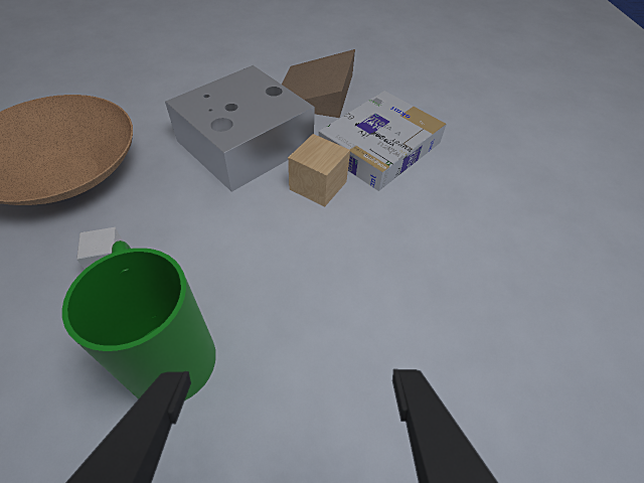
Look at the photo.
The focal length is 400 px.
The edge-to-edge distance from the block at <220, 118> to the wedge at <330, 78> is 0.9 cm.
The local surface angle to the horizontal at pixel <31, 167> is 30°.
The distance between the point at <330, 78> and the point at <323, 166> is 18.5 cm.
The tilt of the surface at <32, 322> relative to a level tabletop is 0°.
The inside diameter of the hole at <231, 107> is 1.4 cm.
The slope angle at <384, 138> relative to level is 0°.
